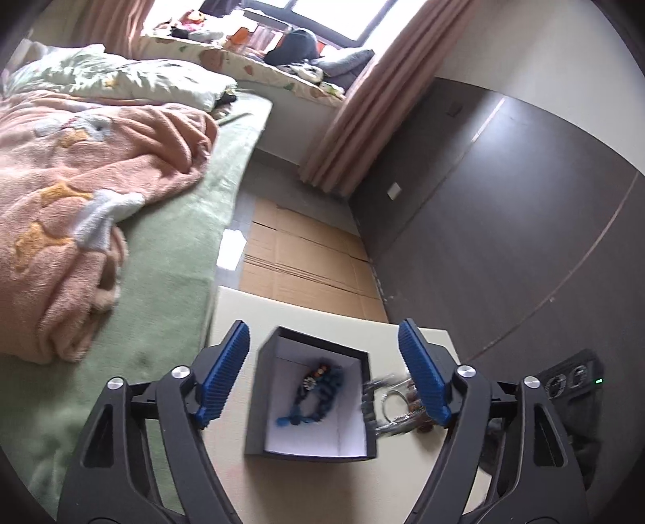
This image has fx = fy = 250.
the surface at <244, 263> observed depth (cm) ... 94.1
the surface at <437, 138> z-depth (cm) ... 115.1
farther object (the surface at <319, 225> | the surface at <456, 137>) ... surface at <319, 225>
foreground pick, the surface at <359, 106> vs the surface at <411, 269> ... surface at <411, 269>
